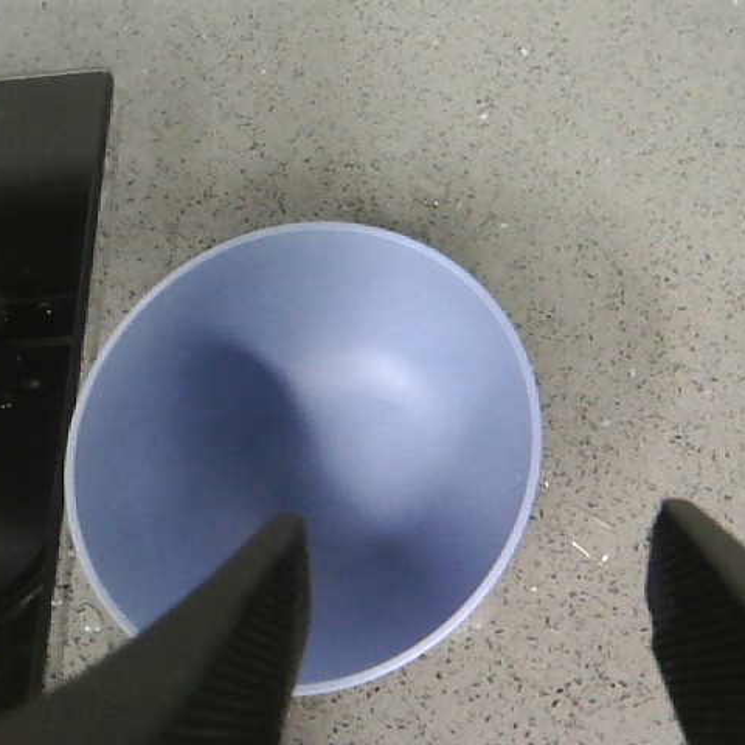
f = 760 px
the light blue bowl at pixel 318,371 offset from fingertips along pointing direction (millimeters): 188
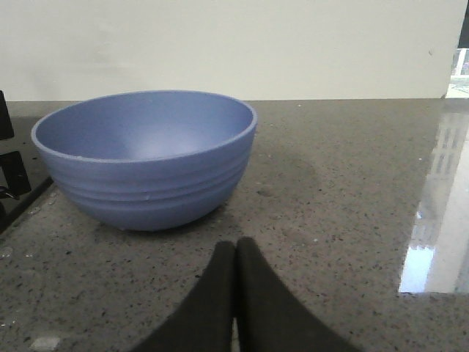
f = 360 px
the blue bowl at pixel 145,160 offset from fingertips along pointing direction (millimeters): 76
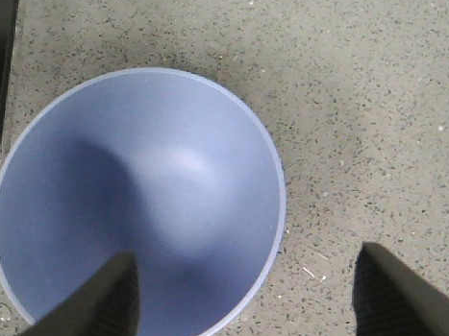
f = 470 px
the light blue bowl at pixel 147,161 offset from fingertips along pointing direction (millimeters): 187
